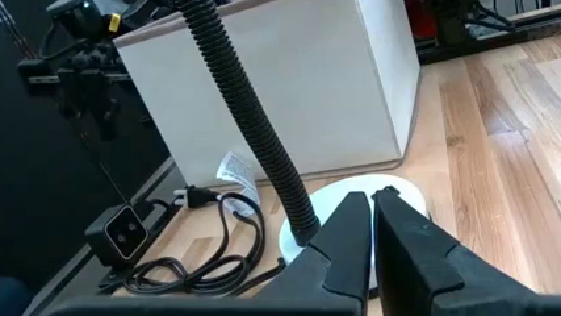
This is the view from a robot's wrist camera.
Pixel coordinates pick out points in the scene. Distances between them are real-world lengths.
Question: Please give distance of the spot at pixel (516, 266) from the spot at pixel (45, 192). A rough figure will do.
Answer: 95 inches

Question: Camera distance of the spot at pixel (536, 29)? A rough figure will do.
Answer: 25 inches

Question: How far off is the spot at pixel (45, 192) from whoever took this picture? A rough figure will do.
Answer: 90 inches

